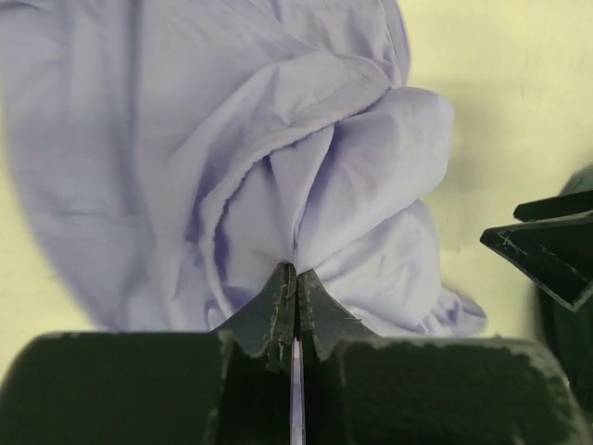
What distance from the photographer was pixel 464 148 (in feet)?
1.354

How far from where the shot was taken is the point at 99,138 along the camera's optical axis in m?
0.288

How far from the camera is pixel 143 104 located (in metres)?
0.289

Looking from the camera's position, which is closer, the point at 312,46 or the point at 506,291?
the point at 312,46

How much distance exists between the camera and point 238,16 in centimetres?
30.4

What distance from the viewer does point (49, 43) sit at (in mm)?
272

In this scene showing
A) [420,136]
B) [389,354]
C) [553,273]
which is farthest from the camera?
[553,273]

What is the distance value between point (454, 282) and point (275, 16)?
33.9 centimetres

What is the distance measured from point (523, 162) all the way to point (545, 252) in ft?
0.762

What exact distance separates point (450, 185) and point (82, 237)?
0.373 meters

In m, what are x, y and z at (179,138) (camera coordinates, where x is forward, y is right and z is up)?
(0.295, -0.096, 0.071)

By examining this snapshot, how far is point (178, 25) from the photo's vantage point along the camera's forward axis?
294 mm

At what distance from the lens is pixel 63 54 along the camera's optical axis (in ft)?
0.903

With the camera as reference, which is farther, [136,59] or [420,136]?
[136,59]

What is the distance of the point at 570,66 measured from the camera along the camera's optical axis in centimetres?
45.2

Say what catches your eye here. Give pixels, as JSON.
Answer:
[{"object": "fabric", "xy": [306, 185]}]

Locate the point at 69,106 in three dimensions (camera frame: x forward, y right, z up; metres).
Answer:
(0.281, -0.177, 0.094)

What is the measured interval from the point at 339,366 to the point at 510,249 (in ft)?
0.950
